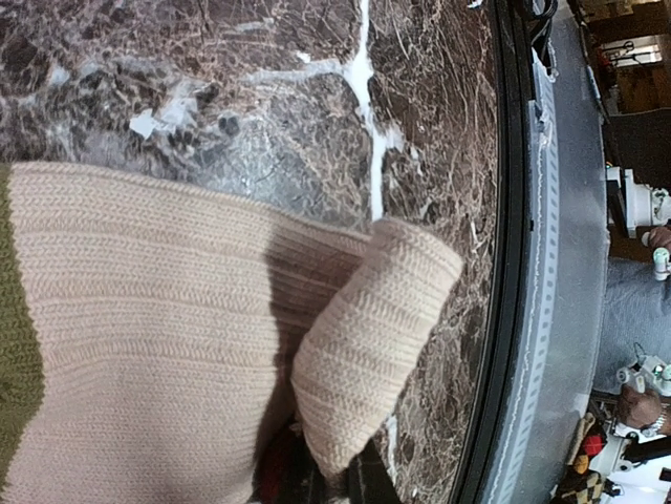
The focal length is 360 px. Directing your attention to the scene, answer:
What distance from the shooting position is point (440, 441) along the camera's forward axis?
0.16 metres

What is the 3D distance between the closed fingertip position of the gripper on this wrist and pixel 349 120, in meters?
0.10

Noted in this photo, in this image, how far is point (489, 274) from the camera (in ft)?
0.59

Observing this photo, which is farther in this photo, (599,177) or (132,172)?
(599,177)

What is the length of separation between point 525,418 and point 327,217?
0.809 ft

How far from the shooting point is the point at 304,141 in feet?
0.33

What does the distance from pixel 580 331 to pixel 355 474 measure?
41.8cm

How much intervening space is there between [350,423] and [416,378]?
7.8 cm

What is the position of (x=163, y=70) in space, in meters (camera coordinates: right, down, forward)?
(-0.040, -0.045, 0.074)

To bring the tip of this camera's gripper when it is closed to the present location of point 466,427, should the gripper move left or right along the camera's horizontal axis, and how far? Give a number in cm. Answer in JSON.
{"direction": "right", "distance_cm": 7.5}

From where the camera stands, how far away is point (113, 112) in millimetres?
68

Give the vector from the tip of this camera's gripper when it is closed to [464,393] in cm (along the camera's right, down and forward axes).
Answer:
(7.0, 1.9, 7.6)

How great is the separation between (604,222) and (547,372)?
1.252 feet

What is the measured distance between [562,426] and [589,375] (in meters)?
0.17

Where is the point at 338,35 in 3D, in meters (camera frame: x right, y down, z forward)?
(0.004, -0.075, 0.109)

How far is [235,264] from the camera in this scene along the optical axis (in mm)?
76

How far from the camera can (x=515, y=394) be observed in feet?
0.70

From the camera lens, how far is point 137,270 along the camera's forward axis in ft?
0.21

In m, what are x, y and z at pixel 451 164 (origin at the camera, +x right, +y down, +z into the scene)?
(0.056, -0.040, 0.152)

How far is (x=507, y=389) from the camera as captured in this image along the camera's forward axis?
0.21 m

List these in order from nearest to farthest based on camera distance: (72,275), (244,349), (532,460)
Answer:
(72,275), (244,349), (532,460)

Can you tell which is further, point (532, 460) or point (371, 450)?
point (532, 460)

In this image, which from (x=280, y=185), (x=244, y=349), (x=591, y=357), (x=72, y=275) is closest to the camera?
(x=72, y=275)

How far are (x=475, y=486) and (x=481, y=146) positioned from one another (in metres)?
0.22

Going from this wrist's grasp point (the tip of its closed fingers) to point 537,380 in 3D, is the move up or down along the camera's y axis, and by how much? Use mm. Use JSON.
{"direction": "down", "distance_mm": 48}

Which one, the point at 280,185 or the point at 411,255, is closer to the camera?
the point at 411,255

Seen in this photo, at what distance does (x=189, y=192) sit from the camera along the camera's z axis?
0.07m
